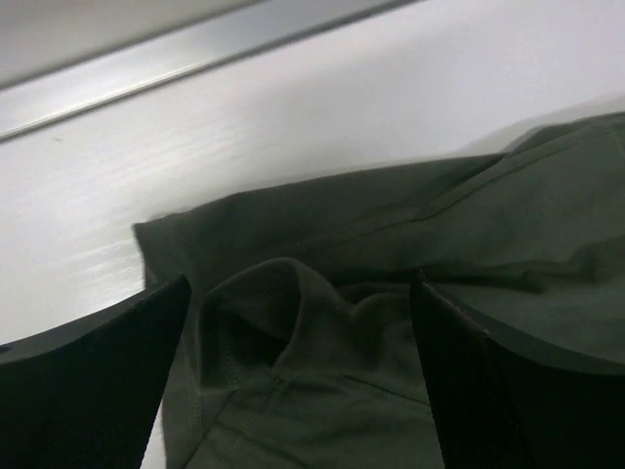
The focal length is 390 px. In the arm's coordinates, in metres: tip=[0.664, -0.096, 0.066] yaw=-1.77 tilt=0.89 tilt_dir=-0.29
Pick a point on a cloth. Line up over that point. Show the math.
Cloth: at (296, 373)
Spot straight below the gripper: (294, 277)
Error right in the picture ≈ 0.002 m
Error up in the picture ≈ -0.045 m
Picture right, in the arm's axes = (cos(yaw), sin(yaw)) = (cos(-1.77), sin(-1.77)) = (-0.198, -0.980)
Picture up, in the arm's axes = (-sin(yaw), cos(yaw)) = (0.980, -0.198)
Move = error right * picture right + error up * picture up = 0.002 * (-0.198, -0.980) + (-0.045) * (0.980, -0.198) = (-0.044, 0.007) m
Goal = tip + move = (0.664, -0.096) + (-0.044, 0.007) = (0.620, -0.089) m
Distance to move = sqrt((-0.044)^2 + 0.007^2) = 0.045 m
Lined up before the move (within 0.02 m)? 0.045 >= 0.02, so no
